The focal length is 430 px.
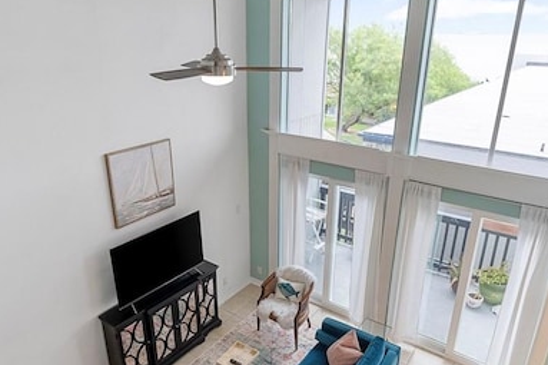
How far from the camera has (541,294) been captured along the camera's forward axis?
4.45 metres

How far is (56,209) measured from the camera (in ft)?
13.1

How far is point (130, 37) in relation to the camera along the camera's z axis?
4.34 m

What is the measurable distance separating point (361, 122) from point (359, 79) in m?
0.52

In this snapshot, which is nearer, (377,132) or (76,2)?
(76,2)

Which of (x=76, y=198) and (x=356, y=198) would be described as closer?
(x=76, y=198)

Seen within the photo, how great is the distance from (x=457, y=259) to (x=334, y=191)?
171 cm

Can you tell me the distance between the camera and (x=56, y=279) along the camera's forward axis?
4125 mm

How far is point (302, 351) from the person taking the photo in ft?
18.0

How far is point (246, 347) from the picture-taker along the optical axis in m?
5.01

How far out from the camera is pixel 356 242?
5.57m

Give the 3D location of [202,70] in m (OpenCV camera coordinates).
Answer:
(-0.46, -0.71, 2.74)

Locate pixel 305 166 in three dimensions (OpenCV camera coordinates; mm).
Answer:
(414, -209, 5815)

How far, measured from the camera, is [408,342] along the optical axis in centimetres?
562

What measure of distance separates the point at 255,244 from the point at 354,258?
171cm

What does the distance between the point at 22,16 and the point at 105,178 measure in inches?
64.0

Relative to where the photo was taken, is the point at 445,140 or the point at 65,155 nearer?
the point at 65,155

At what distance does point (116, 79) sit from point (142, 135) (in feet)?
2.16

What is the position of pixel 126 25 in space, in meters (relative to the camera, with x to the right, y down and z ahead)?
(-1.48, -1.57, 4.28)

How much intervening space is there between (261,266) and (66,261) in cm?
323

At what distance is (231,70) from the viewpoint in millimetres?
2732
